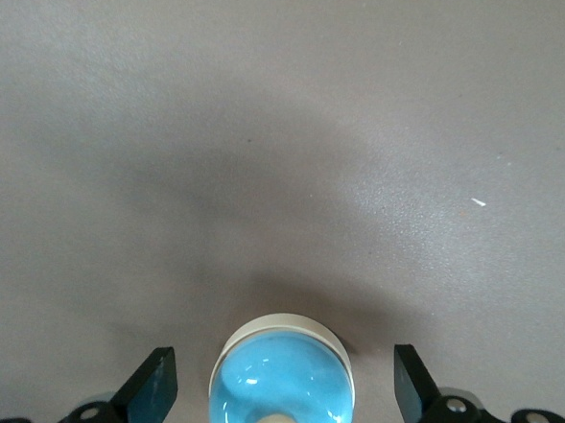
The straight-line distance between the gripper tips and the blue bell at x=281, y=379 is 1.3 in.
